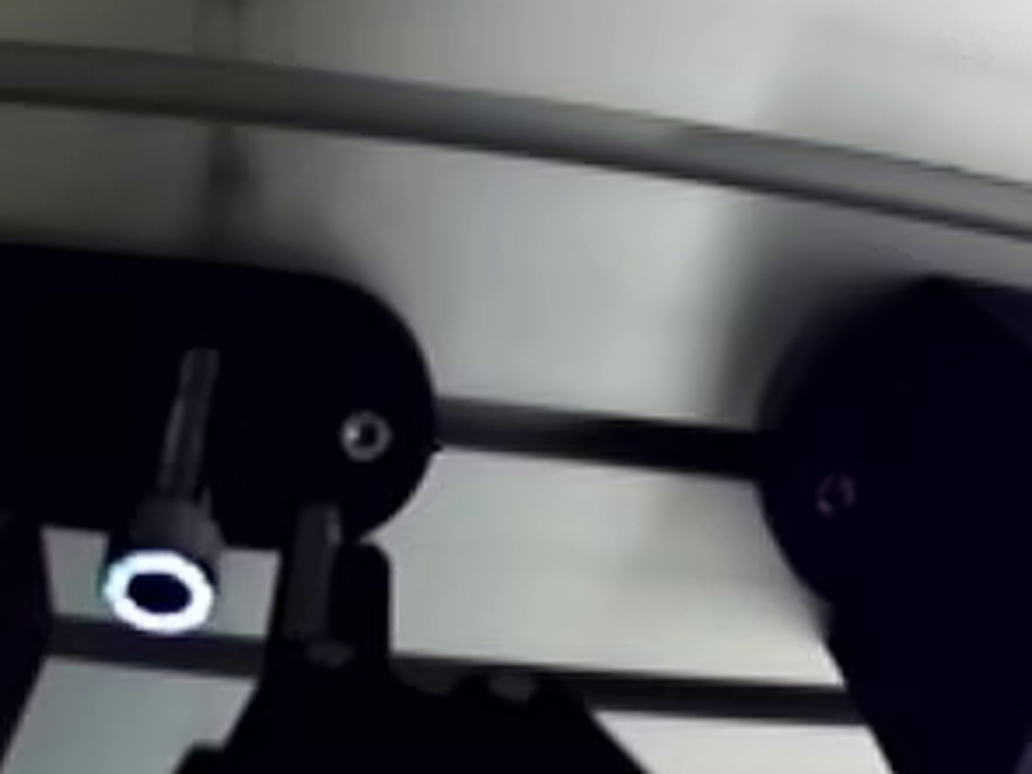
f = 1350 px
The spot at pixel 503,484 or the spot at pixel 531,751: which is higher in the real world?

the spot at pixel 531,751

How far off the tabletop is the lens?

20 centimetres

